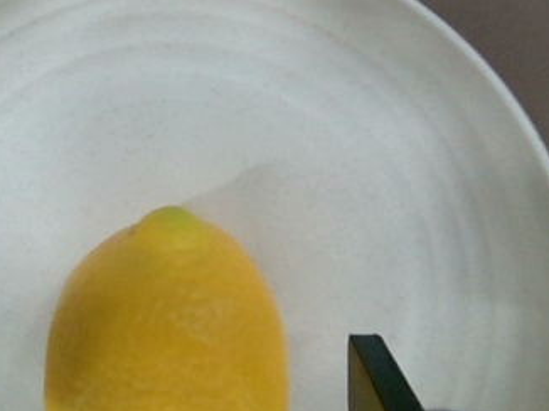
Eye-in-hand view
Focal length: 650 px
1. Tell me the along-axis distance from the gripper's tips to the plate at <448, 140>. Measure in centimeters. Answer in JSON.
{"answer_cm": 1.2}
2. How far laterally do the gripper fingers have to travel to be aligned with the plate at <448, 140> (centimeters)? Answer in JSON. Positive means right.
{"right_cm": 7.6}
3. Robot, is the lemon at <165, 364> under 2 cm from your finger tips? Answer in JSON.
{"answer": true}
